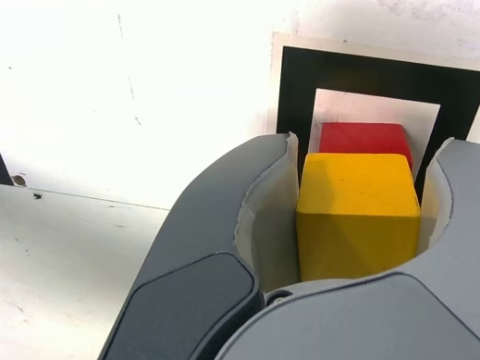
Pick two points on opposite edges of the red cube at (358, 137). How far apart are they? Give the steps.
Physical size ≈ 4.2 cm
Opposite edges: (321, 131), (408, 146)
Size in pixels = √((408 - 321)² + (146 - 131)²) = 88 px
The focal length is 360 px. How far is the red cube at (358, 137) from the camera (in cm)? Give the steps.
Distance from the camera = focal length · physical size / size in pixels = 360 · 4.2 / 88 = 17.2 cm
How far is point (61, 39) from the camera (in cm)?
17.9
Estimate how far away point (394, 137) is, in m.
0.173
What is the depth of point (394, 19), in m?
0.158
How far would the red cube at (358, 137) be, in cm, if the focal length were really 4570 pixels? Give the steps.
Distance from the camera = focal length · physical size / size in pixels = 4570 · 4.2 / 88 = 218.1 cm
